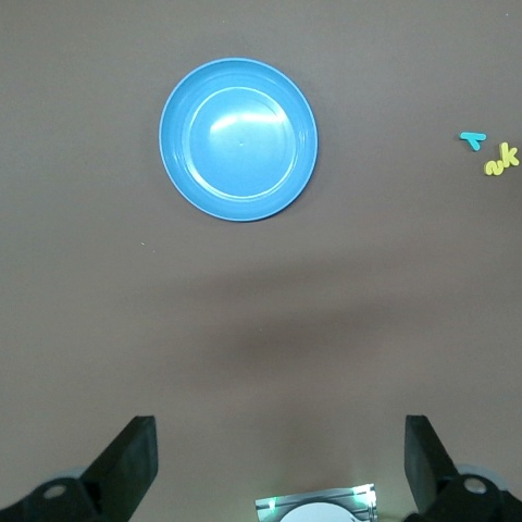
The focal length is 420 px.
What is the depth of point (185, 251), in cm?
57.6
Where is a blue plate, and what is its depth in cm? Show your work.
Pixel: (238, 133)
Edges: (238, 58), (238, 220)
Span in the image = 220 - 58 = 162 px
True span: about 19.8 cm
Distance from the camera = focal length * true span / span in the image = 420 * 19.8 / 162 = 51.3 cm
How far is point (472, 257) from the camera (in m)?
0.599
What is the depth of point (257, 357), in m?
0.615
